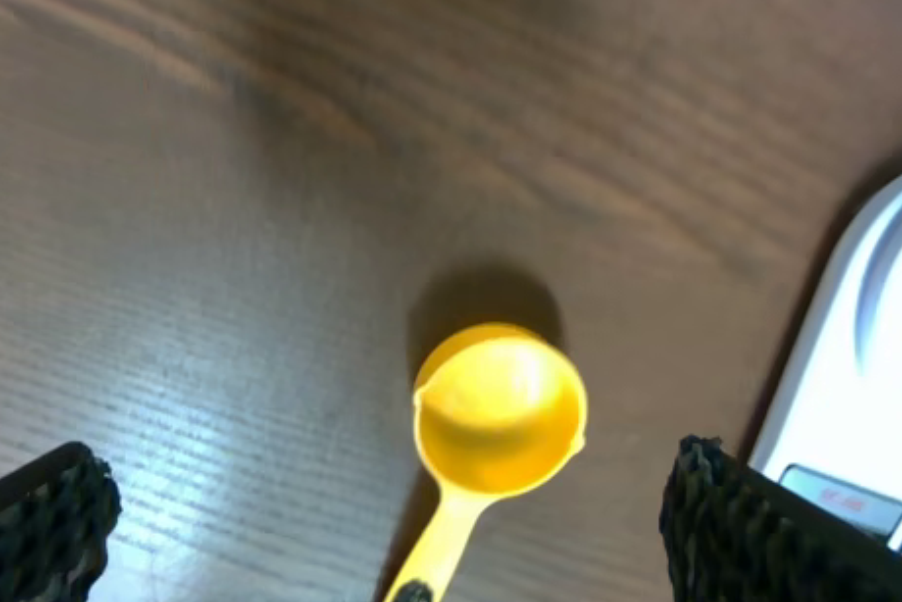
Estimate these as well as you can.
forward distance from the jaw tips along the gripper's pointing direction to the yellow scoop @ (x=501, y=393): 0.140m
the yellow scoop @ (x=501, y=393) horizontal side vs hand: Right
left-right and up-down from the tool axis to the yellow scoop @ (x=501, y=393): 0.043m right, 0.092m down
